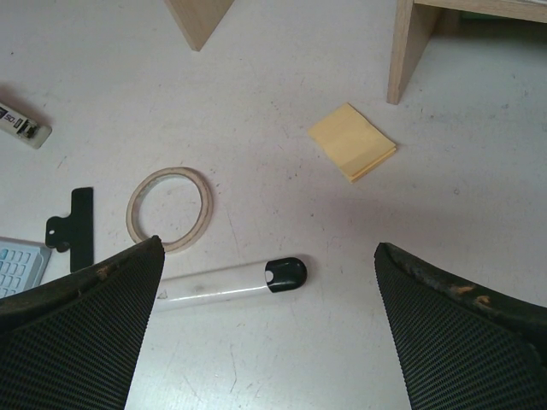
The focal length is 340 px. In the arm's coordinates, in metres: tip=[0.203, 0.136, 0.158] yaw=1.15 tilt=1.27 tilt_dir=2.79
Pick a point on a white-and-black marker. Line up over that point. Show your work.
White-and-black marker: at (282, 275)
Where the gripper would land: (313, 295)
Gap right in the picture ~ -0.023 m
Gap up in the picture ~ 0.015 m
Picture right, in the arm's axes = (cos(yaw), sin(yaw)) = (cos(1.15), sin(1.15)) = (0.408, 0.913)
Picture up, in the arm's axes = (-sin(yaw), cos(yaw)) = (-0.913, 0.408)
Move = gap right * picture right + gap up * picture up = -0.023 * (0.408, 0.913) + 0.015 * (-0.913, 0.408) = (-0.023, -0.015) m
New position = tip + move = (0.203, 0.136) + (-0.023, -0.015) = (0.180, 0.121) m
Length of the move = sqrt((-0.023)**2 + (-0.015)**2) = 0.027 m
Lined up before the move (within 0.02 m)? 0.027 >= 0.02, so no
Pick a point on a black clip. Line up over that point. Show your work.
Black clip: at (71, 232)
Where the gripper would land: (313, 295)
Gap right in the picture ~ -0.253 m
Gap up in the picture ~ 0.069 m
Picture right, in the arm's axes = (cos(yaw), sin(yaw)) = (cos(1.15), sin(1.15)) = (0.408, 0.913)
Picture up, in the arm's axes = (-sin(yaw), cos(yaw)) = (-0.913, 0.408)
Move = gap right * picture right + gap up * picture up = -0.253 * (0.408, 0.913) + 0.069 * (-0.913, 0.408) = (-0.166, -0.203) m
New position = tip + move = (0.203, 0.136) + (-0.166, -0.203) = (0.037, -0.067) m
Length of the move = sqrt((-0.166)**2 + (-0.203)**2) = 0.262 m
Lined up before the move (within 0.02 m)? 0.262 >= 0.02, so no
